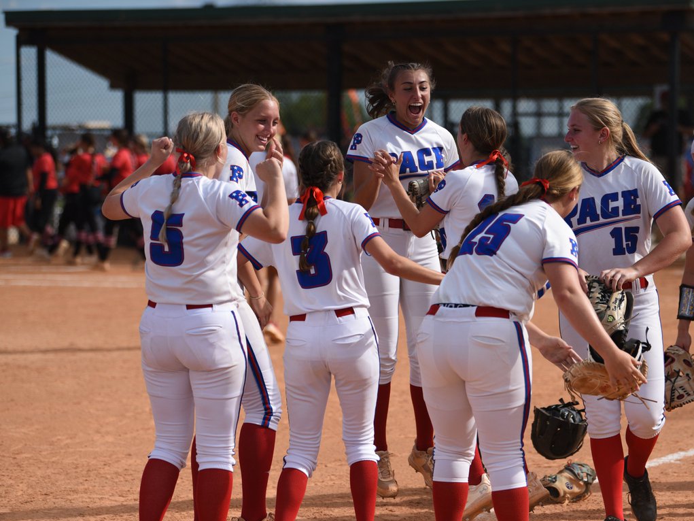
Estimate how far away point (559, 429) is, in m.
8.203
